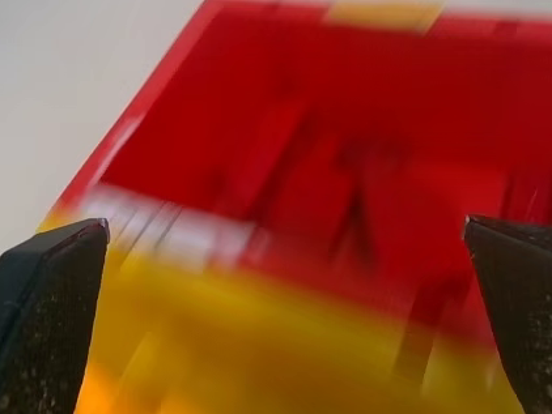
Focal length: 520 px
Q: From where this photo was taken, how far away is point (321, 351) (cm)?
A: That's 13.3 cm.
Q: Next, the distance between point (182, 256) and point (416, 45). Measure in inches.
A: I get 4.5 in.
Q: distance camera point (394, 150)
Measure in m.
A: 0.233 m or so.
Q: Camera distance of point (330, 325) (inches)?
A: It's roughly 5.2 in from the lens.
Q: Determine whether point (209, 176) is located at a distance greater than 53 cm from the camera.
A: no
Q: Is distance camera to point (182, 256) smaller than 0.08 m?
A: no
